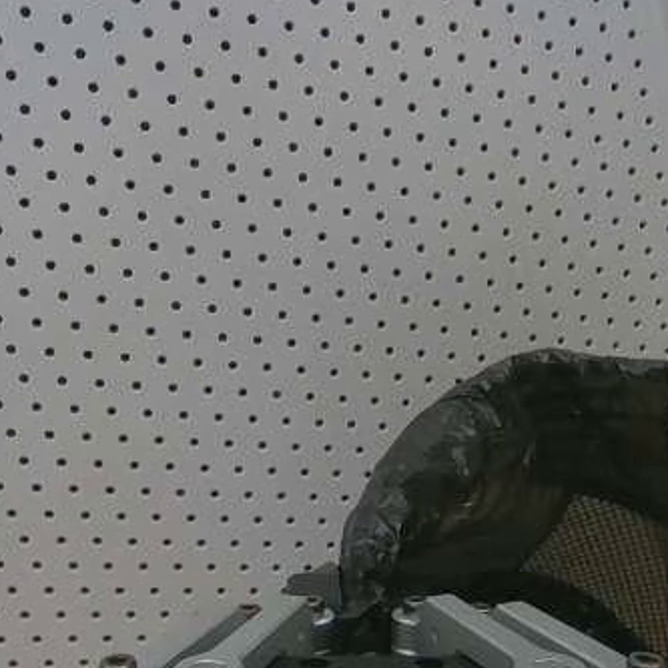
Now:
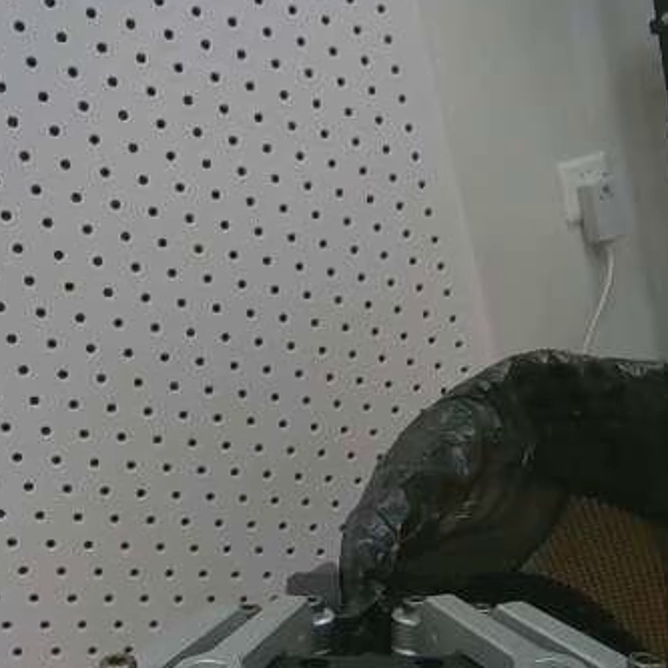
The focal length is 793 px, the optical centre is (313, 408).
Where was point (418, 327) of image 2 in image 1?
[631, 211]
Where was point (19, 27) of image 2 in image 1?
out of view
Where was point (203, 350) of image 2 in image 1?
[426, 235]
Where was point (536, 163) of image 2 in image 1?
out of view
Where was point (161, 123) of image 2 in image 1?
[388, 12]
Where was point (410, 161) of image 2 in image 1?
[627, 39]
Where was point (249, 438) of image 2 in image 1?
[467, 321]
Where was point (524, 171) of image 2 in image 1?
out of view
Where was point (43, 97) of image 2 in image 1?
out of view
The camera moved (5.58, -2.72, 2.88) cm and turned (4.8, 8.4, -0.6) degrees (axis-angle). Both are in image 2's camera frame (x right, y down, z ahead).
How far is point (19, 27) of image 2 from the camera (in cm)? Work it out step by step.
Same point in image 1: out of view, so can't triangulate
Depth by eye ≈ 36.1 cm
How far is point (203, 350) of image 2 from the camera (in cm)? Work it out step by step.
Same point in image 1: (426, 235)
Lens distortion: small
With the camera's turn undone = (426, 235) rotated by (-4.8, -8.4, 0.6) degrees = (310, 306)
Disparity in x = 310 − 203 = 107 px
Pixels from centre = 310 − 313 = -3 px
Depth = (focal length × move right − pixels from centre × move ahead) ÷ disparity = (793 × 5.58 − (-3) × 2.88) ÷ 107 = (4424.94 − (-8.64)) ÷ 107 = 4433.58 ÷ 107 = 41.4 cm
